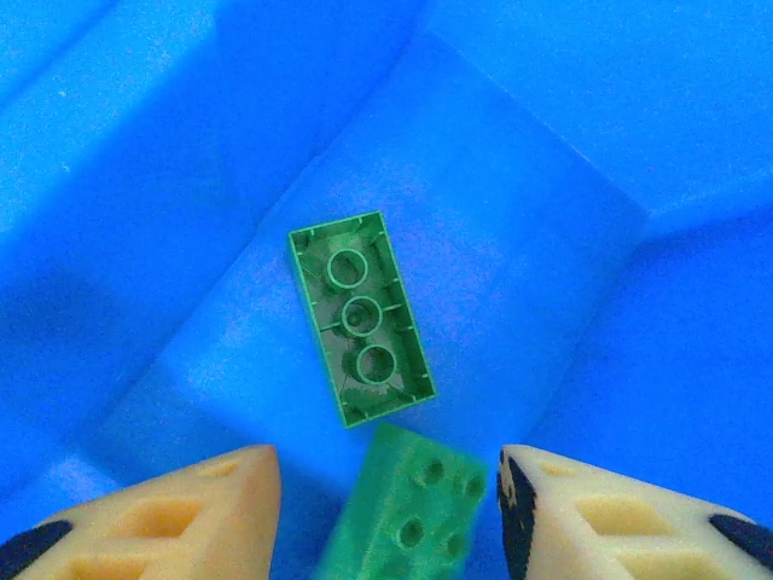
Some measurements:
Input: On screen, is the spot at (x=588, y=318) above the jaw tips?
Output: yes
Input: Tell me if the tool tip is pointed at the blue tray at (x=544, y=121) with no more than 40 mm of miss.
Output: no
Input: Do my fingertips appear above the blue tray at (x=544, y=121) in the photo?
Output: no
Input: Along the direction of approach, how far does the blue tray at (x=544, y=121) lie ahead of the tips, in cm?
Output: 13.9
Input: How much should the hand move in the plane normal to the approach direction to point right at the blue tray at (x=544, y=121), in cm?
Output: right: 6.5, up: 4.9
